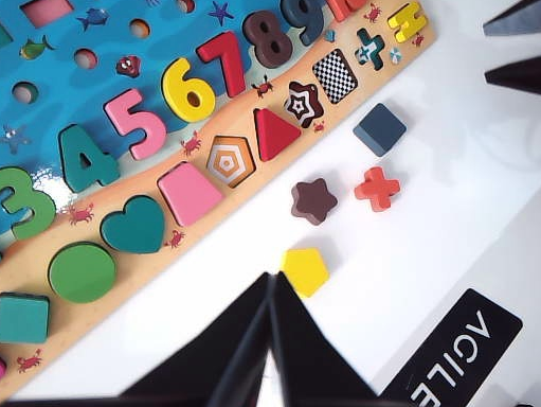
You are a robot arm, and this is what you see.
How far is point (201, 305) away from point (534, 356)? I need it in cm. ~29.6 centimetres
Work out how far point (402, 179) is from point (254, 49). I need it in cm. ~14.5 centimetres
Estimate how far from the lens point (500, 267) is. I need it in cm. ~41.5 centimetres
